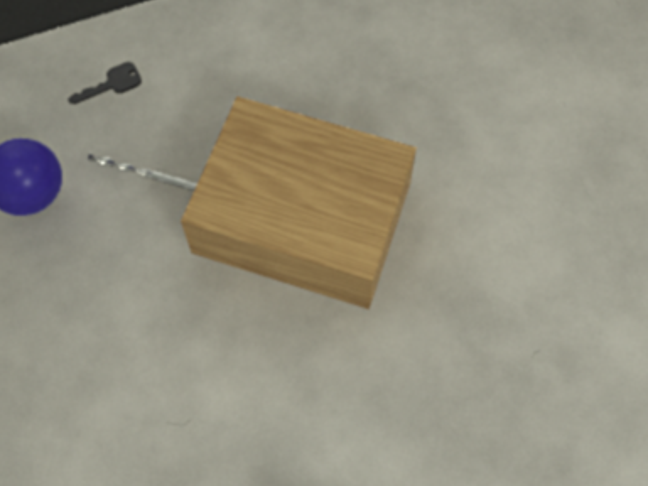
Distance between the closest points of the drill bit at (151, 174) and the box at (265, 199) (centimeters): 0.6 centimetres
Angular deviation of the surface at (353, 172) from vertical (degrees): 90 deg
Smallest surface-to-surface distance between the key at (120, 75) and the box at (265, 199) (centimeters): 7.3 centimetres
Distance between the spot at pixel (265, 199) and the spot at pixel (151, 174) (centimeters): 8.8 centimetres
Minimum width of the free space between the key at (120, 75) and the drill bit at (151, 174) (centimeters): 3.7 centimetres
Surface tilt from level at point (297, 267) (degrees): 90 deg
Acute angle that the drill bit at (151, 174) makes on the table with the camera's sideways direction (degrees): 18 deg
